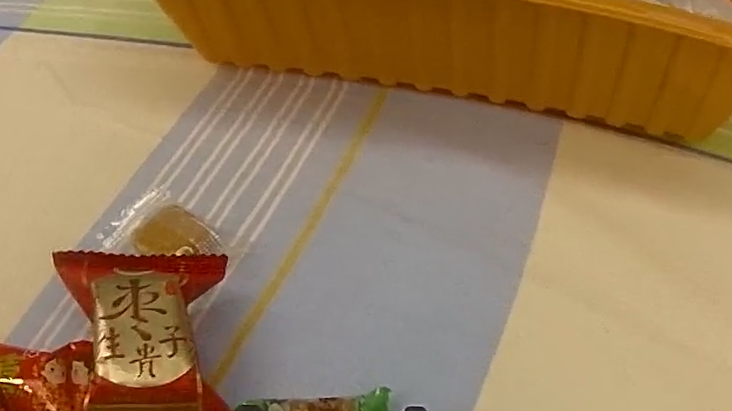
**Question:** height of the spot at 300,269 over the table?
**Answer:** Its height is 0.000 m.

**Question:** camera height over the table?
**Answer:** It's 0.168 m up.

